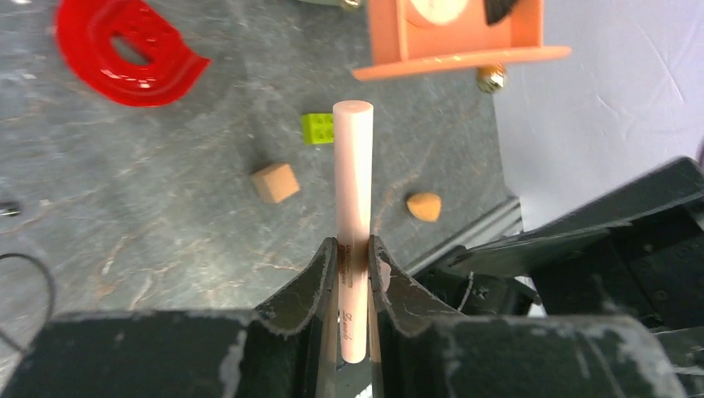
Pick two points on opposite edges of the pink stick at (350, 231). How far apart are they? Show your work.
True span: about 1.2 cm
Endpoints: (337, 231), (369, 231)
Span in the image = 369 - 337 = 32 px
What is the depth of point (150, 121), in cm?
29.9
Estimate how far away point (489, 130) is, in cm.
63.7
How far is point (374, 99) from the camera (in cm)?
45.9
